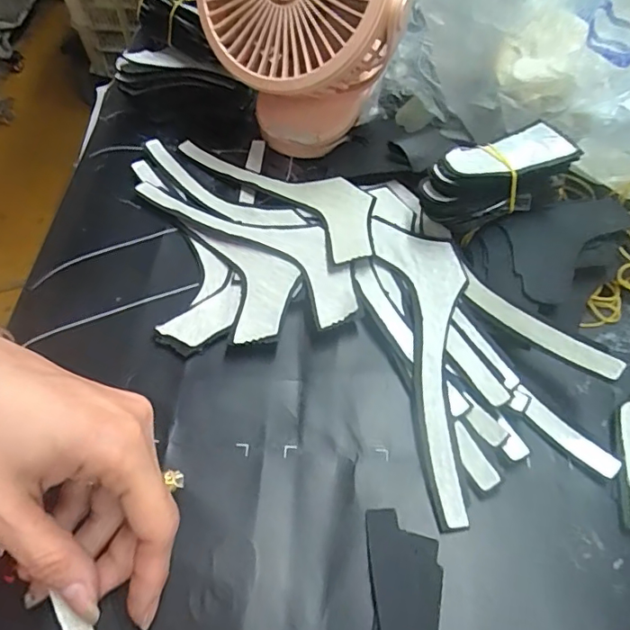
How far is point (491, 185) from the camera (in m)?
0.291
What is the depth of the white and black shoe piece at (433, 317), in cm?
28.2
